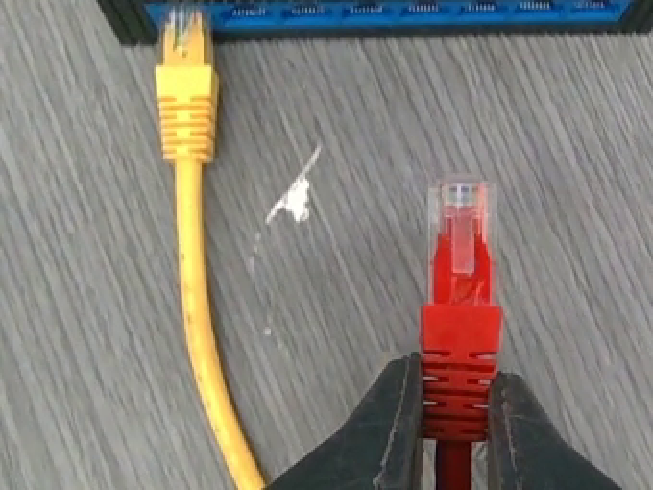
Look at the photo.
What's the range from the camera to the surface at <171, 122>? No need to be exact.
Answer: around 21 cm
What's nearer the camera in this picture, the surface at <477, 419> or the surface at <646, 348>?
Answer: the surface at <477, 419>
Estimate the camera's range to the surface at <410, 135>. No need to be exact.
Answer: around 22 cm
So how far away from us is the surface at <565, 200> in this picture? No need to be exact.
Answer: around 21 cm
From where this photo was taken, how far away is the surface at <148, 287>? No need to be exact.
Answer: around 22 cm
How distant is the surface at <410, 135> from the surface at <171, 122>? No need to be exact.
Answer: around 6 cm
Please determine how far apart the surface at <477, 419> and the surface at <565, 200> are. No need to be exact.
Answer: around 10 cm
